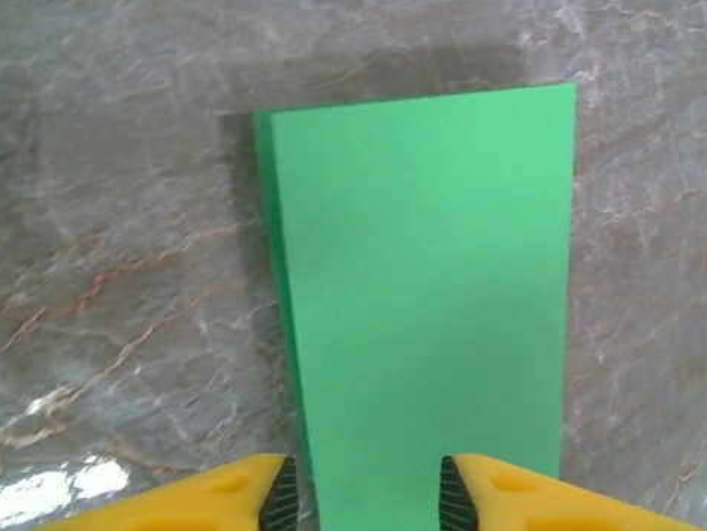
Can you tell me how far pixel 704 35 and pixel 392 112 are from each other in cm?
16.3

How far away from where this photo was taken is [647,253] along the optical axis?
229mm

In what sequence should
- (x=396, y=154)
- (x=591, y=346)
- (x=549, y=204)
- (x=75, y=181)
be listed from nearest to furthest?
(x=75, y=181)
(x=396, y=154)
(x=549, y=204)
(x=591, y=346)

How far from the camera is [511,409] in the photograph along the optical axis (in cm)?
17.6

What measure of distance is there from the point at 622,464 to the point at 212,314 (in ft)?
0.66

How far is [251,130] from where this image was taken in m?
0.13

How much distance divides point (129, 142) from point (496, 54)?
0.10 metres

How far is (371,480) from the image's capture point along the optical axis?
156mm

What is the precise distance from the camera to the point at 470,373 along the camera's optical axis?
164 millimetres

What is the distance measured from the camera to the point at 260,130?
0.430 feet

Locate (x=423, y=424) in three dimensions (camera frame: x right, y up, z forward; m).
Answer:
(0.019, -0.043, 0.160)

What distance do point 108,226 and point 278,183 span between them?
0.117ft

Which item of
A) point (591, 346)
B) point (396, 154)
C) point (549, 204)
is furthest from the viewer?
point (591, 346)

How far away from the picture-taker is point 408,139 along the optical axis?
13.9 centimetres

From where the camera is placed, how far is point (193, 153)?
125 mm

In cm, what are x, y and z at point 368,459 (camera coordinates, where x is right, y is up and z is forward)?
(0.4, -5.1, 15.4)

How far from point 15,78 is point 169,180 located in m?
0.03

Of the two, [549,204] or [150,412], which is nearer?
[150,412]

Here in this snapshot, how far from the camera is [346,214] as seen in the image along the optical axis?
13.5 centimetres

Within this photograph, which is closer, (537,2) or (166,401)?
(166,401)

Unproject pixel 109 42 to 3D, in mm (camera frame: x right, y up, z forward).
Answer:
(-47, 43, 112)

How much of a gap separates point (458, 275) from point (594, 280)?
83mm

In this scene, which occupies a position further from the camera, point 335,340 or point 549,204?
point 549,204
